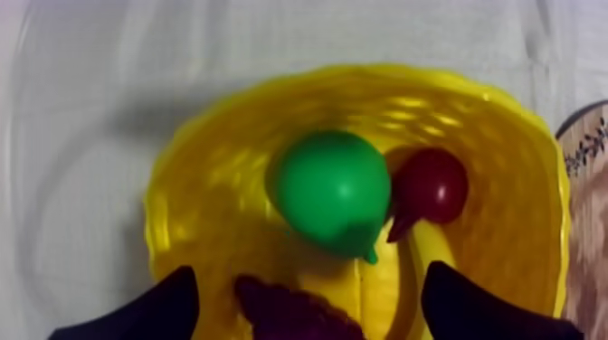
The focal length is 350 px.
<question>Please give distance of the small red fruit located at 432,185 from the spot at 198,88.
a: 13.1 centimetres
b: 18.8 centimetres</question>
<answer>b</answer>
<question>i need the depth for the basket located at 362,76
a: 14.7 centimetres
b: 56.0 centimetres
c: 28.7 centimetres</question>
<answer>a</answer>
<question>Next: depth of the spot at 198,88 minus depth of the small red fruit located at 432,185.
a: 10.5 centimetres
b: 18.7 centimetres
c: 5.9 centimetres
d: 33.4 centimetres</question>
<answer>c</answer>
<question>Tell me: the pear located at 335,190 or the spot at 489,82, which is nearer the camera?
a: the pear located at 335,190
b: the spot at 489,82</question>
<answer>a</answer>
